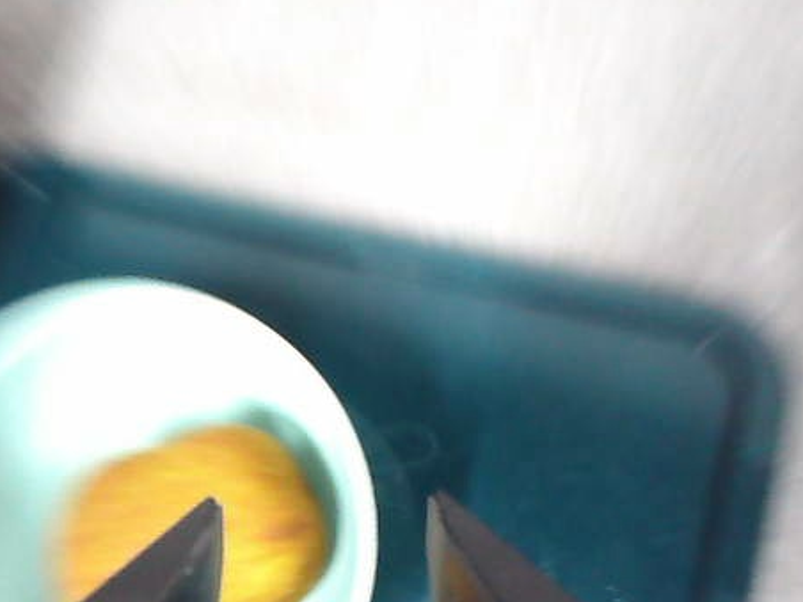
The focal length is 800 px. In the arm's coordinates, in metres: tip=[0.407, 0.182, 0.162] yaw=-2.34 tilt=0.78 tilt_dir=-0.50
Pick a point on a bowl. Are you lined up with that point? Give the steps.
Bowl: pixel (87, 373)
Where the gripper would land if it went straight down: (424, 581)
Error right in the image ≈ -0.090 m
Error up in the image ≈ 0.054 m
Image right, in the arm's axes = (cos(yaw), sin(yaw)) = (cos(-2.34), sin(-2.34)) = (-0.696, -0.718)
Image up, in the arm's axes = (-sin(yaw), cos(yaw)) = (0.718, -0.696)
Move = error right × image right + error up × image up = -0.090 × (-0.696, -0.718) + 0.054 × (0.718, -0.696) = (0.101, 0.027) m
Goal = tip + move = (0.407, 0.182) + (0.101, 0.027) = (0.508, 0.209) m
Length of the move = √(0.101² + 0.027²) = 0.105 m
Lined up (within 0.02 m)? 0.105 ≥ 0.02, so no
